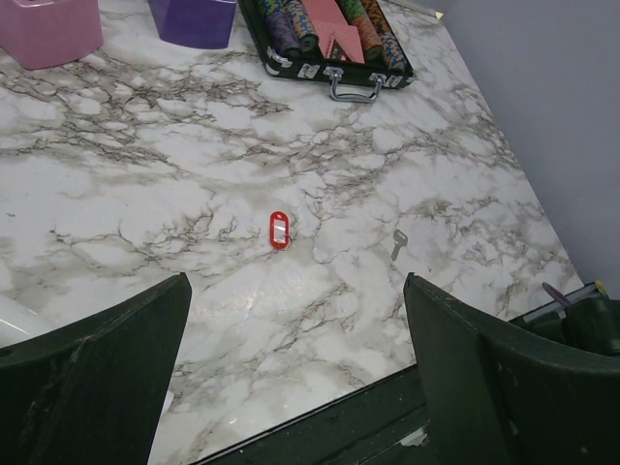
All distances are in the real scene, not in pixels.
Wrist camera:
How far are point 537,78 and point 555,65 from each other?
About 4.0 centimetres

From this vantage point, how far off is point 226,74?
About 50.9 centimetres

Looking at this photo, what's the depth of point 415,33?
About 84.1 centimetres

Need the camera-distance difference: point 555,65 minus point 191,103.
About 32.4 centimetres

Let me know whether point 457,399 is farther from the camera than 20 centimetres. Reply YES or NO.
NO

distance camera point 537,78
About 81.5 centimetres

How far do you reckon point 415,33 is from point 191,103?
About 61.0 centimetres

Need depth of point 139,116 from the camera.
About 41.9 centimetres

